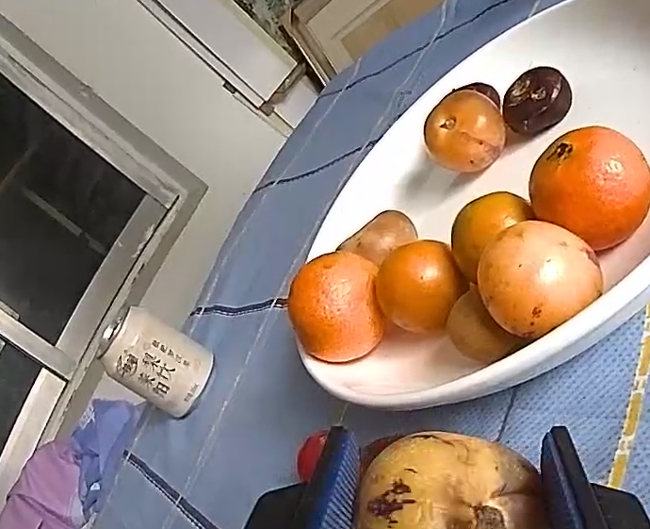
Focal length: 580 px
- What is the depth value of the point at (142, 340), in centimetres?
- approx. 44.4 centimetres
- What is the depth value of the point at (560, 10), in centimetres?
- approx. 29.8 centimetres
- What is the depth value of the point at (231, 470), in centimetres?
- approx. 35.0 centimetres
- What is the depth value of the point at (77, 475), in centimetres?
- approx. 92.9 centimetres
- What is the depth value of the point at (502, 343), in centimetres?
- approx. 18.7 centimetres
- What is the depth value of the point at (503, 322), in centimetres?
- approx. 17.5 centimetres
- Estimate how far from the lens the point at (2, 408) is. Give it in centimetres.
- approx. 127.7 centimetres
- Distance of the point at (502, 343) relative to the point at (142, 340), in centimetres?
- approx. 33.0 centimetres
